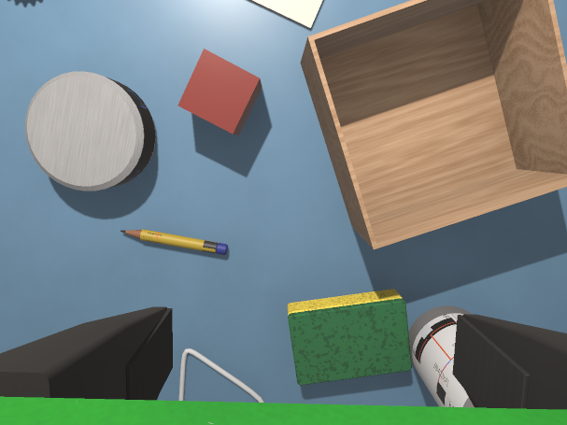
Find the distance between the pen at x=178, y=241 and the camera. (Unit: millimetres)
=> Maybe 308 mm.
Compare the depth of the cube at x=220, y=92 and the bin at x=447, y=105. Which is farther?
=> The bin is farther.
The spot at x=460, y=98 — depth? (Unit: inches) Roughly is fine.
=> Roughly 12 in from the viewpoint.
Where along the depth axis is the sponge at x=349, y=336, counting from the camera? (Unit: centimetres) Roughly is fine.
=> I'd say 31 cm.
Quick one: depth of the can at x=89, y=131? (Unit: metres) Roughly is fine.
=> I'd say 0.27 m.
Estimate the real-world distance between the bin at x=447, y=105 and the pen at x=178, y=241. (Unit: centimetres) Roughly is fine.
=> roughly 24 cm
